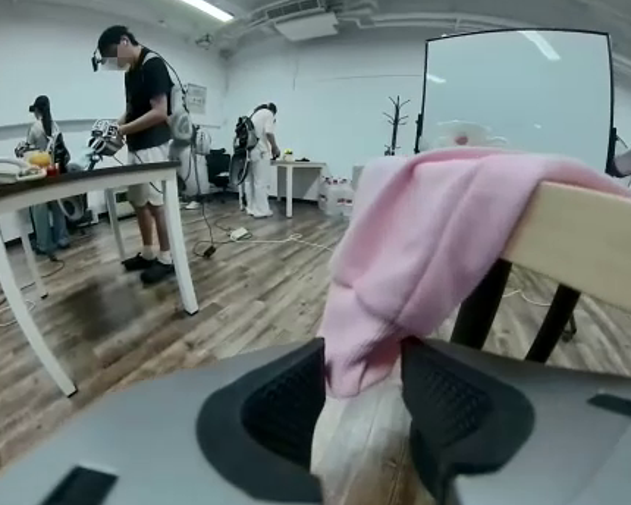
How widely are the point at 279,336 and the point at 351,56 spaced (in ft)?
12.68

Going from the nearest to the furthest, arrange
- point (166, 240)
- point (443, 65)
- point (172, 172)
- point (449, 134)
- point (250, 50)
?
1. point (449, 134)
2. point (172, 172)
3. point (443, 65)
4. point (166, 240)
5. point (250, 50)

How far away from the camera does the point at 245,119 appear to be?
8.044 feet

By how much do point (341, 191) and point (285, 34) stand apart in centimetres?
276.3

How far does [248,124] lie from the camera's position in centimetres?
246.9

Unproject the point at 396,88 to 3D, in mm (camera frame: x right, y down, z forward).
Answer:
(1089, -2366, 2529)

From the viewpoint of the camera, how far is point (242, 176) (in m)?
2.65

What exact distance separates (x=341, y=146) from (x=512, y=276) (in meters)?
2.96

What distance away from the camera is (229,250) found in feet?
6.44

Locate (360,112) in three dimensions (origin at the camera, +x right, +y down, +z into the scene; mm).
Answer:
(614, -2132, 2916)

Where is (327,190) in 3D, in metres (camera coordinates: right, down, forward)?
(0.164, -0.897, 3.107)

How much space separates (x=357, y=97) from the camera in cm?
286.0

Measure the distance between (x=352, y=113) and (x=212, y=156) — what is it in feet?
9.44

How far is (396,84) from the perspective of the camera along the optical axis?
8.222 feet

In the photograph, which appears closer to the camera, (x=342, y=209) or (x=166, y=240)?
(x=166, y=240)

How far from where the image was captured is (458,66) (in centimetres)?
92.5

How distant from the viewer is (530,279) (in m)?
1.27

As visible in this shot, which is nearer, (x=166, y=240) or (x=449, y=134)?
(x=449, y=134)

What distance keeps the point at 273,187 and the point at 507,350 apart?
13.479 feet

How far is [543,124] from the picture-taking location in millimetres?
676

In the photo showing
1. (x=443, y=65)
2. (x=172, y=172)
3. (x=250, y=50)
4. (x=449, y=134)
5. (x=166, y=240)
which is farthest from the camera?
(x=250, y=50)

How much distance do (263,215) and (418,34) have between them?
137.47 inches
